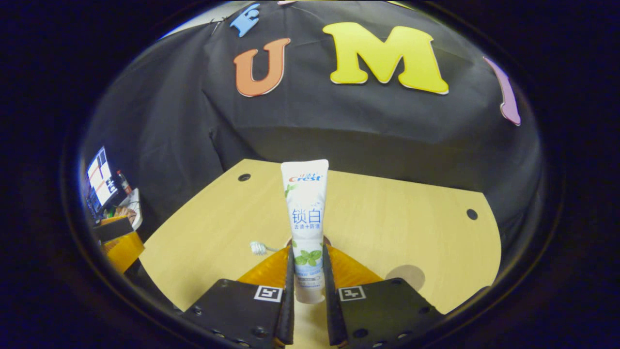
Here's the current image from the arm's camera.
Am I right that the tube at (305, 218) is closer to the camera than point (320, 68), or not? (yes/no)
Yes

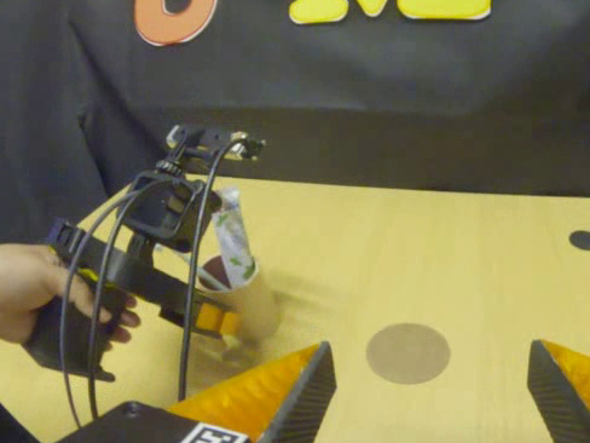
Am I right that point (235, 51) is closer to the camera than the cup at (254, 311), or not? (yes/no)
No

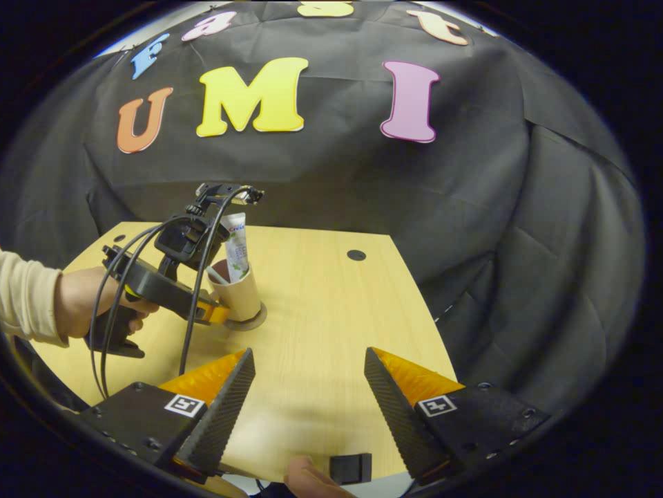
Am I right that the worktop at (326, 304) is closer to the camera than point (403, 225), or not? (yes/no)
Yes

